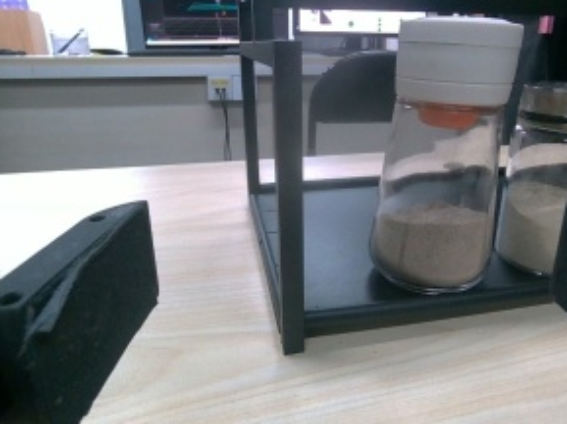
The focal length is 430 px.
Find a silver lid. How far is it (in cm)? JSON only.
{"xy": [556, 99], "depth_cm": 25.2}
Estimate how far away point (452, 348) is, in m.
0.219
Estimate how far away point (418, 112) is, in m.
0.218
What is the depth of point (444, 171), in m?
0.229
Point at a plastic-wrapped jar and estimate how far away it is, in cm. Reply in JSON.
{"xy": [458, 52], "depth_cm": 19.3}
